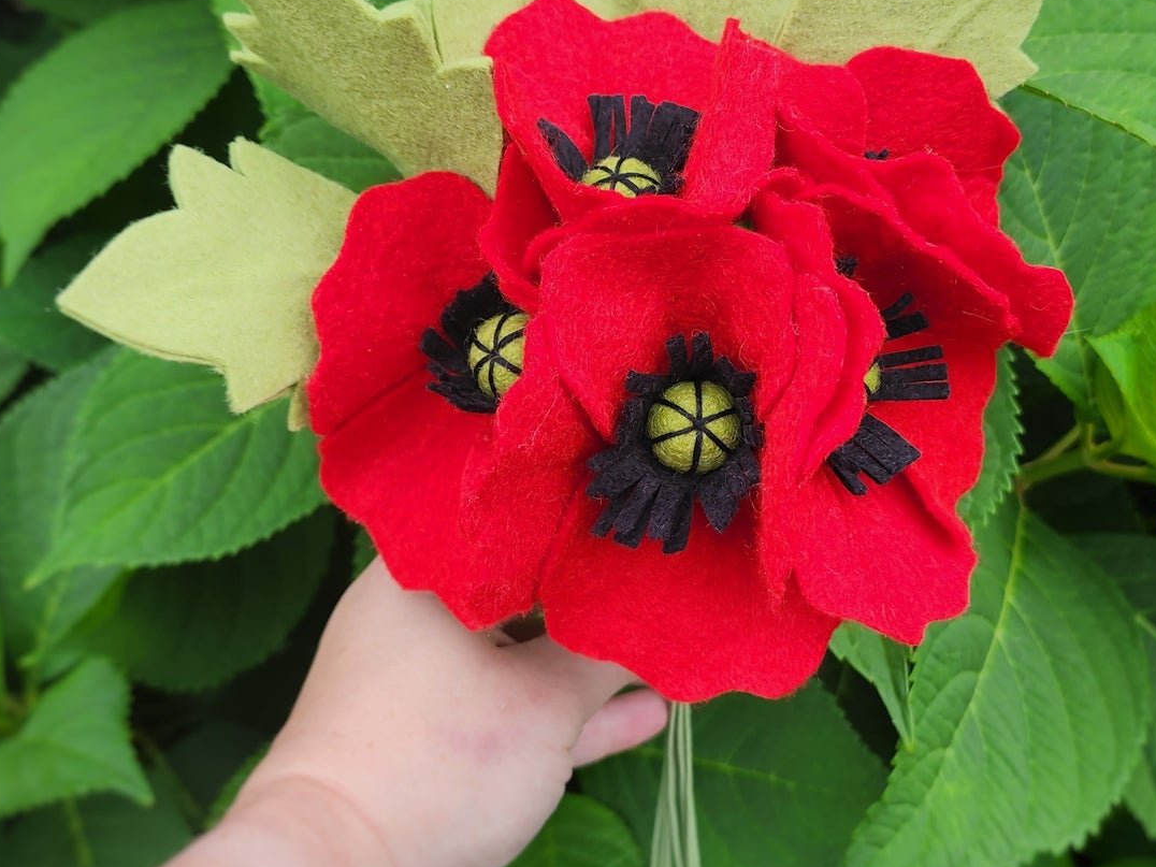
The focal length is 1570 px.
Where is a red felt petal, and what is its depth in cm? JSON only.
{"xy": [682, 613], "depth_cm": 37.1}
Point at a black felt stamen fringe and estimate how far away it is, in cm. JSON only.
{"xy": [660, 483], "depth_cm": 35.6}
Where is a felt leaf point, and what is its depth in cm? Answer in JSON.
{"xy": [358, 60], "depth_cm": 37.6}
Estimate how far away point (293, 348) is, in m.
0.38
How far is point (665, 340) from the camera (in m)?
0.36
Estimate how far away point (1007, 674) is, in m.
0.51
